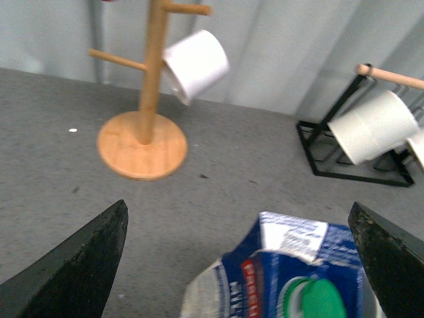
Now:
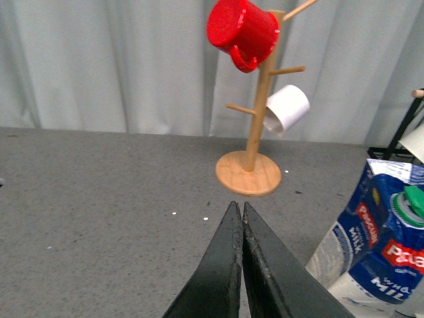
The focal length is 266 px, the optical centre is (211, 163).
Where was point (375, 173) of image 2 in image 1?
[265, 245]
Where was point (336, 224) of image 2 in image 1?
[219, 265]
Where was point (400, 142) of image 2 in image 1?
[330, 124]
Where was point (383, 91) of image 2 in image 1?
[326, 56]
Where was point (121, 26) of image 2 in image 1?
out of view
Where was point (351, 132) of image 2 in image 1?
[283, 99]
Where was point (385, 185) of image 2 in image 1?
[276, 270]
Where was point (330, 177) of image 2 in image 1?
[247, 156]
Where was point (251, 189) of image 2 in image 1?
[140, 171]
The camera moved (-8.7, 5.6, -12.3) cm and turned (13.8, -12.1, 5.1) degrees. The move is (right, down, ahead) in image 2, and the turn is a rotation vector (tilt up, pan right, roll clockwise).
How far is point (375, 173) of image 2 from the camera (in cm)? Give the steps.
Match in image 1: (265, 245)
Lens distortion: small
Corrected for the turn = (265, 245) rotated by (-13.8, 12.1, -5.1) degrees = (350, 323)
Shift in y = 323 - 173 = 150 px
Pixels from centre = 323 - 163 = 160 px
Depth = (focal length · move down - pixels from centre · move ahead) / shift = (266 · 5.6 - 160 · (-12.3)) / 150 = (1489.6 - (-1968)) / 150 = 3457.6 / 150 = 23.1 cm
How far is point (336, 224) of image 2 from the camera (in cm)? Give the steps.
Match in image 1: (219, 265)
Lens distortion: small
Corrected for the turn = (219, 265) rotated by (-13.8, 12.1, -5.1) degrees = (296, 349)
Shift in y = 349 - 224 = 125 px
Pixels from centre = 349 - 163 = 186 px
Depth = (focal length · move down - pixels from centre · move ahead) / shift = (266 · 5.6 - 186 · (-12.3)) / 125 = (1489.6 - (-2287.8)) / 125 = 3777.4 / 125 = 30.2 cm
